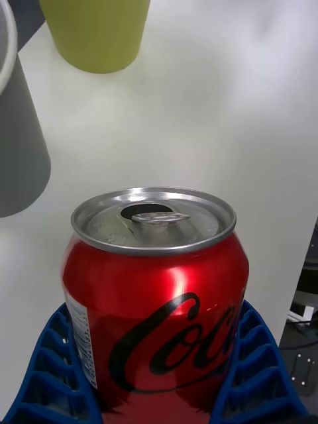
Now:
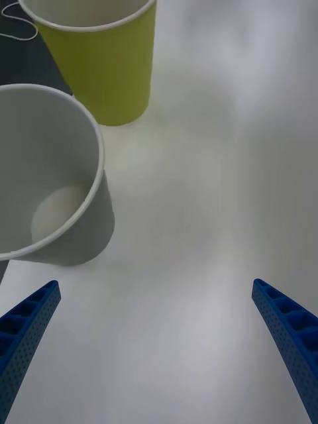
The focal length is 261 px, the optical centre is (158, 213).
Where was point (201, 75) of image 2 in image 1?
[206, 49]
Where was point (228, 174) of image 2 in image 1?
[198, 168]
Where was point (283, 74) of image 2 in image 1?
[293, 80]
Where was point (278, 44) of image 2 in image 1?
[299, 46]
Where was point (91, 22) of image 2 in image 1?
out of view
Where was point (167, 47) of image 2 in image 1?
[179, 4]
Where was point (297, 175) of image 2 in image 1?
[271, 192]
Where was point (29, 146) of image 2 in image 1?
out of view
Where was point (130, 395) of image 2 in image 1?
out of view
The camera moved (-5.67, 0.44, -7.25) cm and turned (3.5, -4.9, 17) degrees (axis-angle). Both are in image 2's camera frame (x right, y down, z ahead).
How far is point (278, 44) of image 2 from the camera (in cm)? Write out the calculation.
In image 1: (299, 46)
Lens distortion: small
Without the rotation = (299, 46) rotated by (-3.5, 4.9, -17) degrees = (268, 25)
Disparity in y = 25 - 44 = -19 px
Pixels from centre = 25 - 213 = -188 px
Depth = (focal length × move down - pixels from centre × move ahead) / disparity = (261 × 0.44 - (-188) × (-7.25)) / (-19) = (114.84 - 1363) / (-19) = -1248.16 / (-19) = 65.7 cm
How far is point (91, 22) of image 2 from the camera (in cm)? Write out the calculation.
In image 1: out of view, so can't triangulate
Depth by eye ≈ 50.3 cm
